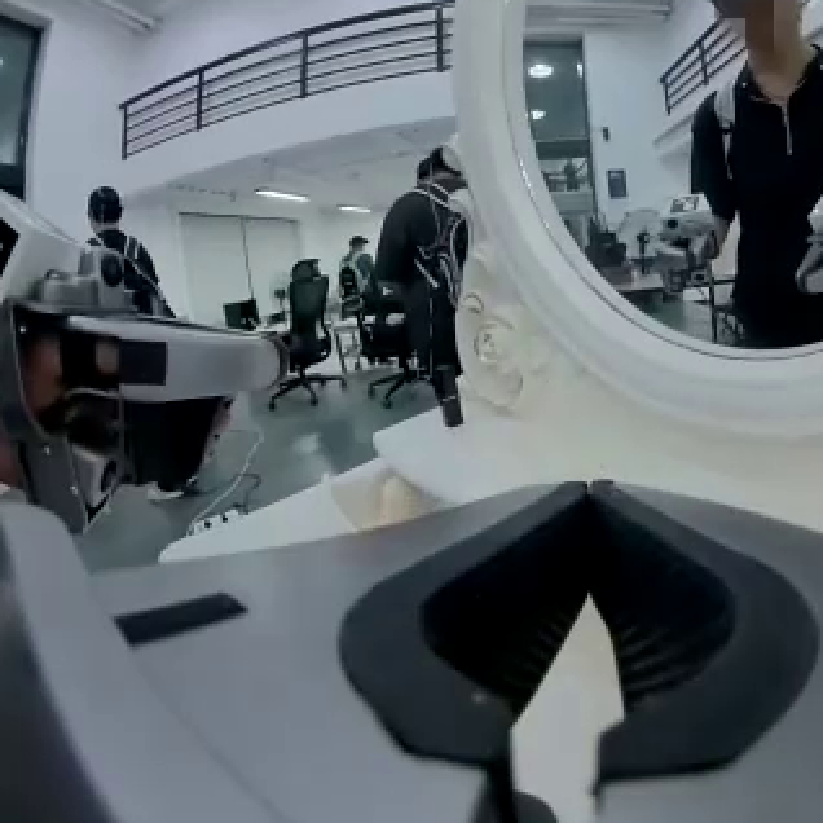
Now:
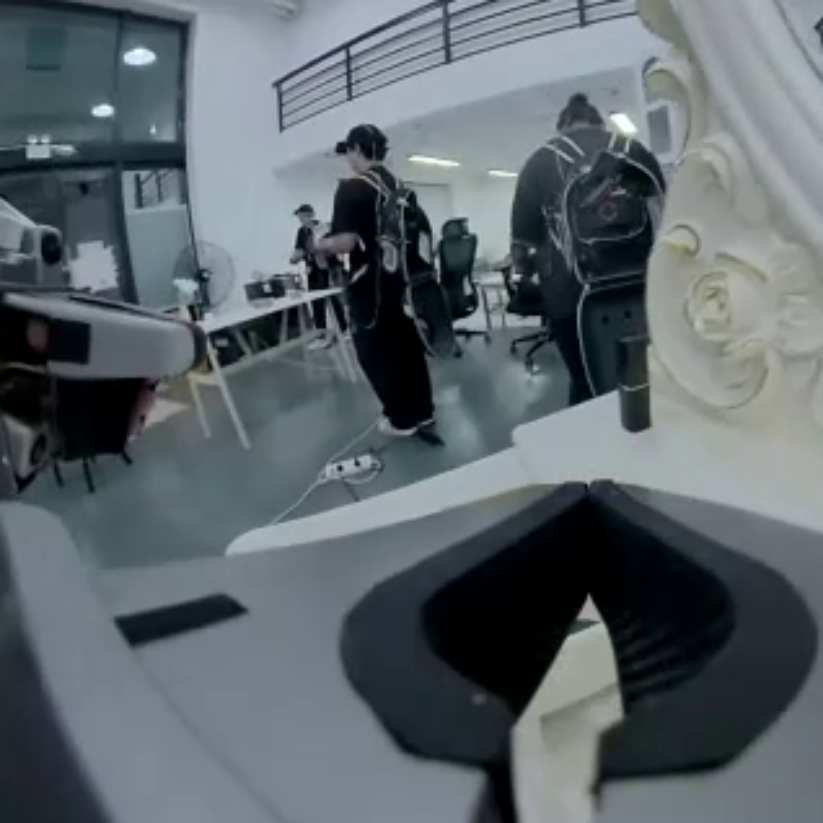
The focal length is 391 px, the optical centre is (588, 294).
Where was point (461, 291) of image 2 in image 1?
[314, 335]
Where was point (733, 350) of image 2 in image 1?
[500, 368]
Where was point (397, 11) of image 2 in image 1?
[257, 39]
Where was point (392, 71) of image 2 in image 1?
[244, 101]
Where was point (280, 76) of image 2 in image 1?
[129, 97]
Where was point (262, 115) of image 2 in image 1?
[106, 139]
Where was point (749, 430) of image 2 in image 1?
[521, 418]
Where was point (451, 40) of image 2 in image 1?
[308, 73]
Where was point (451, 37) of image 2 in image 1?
[308, 71]
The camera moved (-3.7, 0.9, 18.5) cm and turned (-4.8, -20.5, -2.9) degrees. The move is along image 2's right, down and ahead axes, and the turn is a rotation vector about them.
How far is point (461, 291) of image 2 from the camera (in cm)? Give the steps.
In image 1: (314, 335)
Lens distortion: too large to triangulate
Estimated depth ≈ 324.6 cm
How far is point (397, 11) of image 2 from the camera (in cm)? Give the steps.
In image 1: (257, 39)
Lens distortion: too large to triangulate
Estimated depth ≈ 342.6 cm
